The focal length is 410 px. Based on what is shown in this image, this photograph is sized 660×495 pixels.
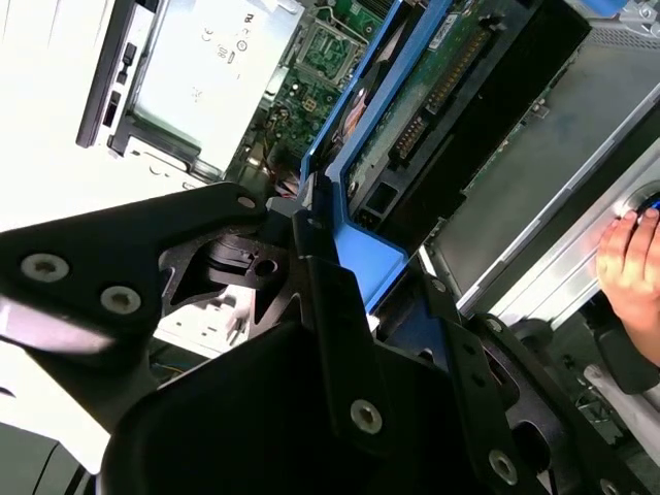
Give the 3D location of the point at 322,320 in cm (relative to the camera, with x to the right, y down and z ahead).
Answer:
(-0.1, 1.5, 8.1)

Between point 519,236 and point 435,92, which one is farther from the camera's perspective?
point 519,236

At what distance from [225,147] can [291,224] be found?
206mm

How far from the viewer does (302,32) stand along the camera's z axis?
0.362 metres

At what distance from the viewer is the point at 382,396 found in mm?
71

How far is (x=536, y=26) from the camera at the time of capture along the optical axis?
107 millimetres

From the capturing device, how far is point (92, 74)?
0.262 metres

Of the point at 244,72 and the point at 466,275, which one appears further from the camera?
the point at 466,275

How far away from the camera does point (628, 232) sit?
491 millimetres

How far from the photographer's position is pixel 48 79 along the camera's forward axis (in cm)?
42.4

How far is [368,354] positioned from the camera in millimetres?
78

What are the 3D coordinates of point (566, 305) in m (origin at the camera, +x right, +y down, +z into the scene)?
(0.345, 0.087, 0.587)

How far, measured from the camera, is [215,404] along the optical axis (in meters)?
0.063

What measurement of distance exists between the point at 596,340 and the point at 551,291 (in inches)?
13.55

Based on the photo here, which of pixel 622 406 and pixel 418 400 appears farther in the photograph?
pixel 622 406

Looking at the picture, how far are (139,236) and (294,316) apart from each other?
0.122ft

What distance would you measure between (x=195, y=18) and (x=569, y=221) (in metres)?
0.310

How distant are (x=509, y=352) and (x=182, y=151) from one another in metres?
0.260

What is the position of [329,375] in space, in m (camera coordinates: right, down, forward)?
(0.000, 0.022, 0.069)

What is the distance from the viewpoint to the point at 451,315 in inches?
4.60

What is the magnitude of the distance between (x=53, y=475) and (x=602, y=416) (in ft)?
6.789

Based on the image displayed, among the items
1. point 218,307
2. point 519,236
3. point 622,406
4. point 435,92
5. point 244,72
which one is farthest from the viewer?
point 622,406

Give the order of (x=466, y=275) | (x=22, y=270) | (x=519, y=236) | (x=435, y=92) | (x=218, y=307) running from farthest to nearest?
(x=218, y=307)
(x=466, y=275)
(x=519, y=236)
(x=435, y=92)
(x=22, y=270)
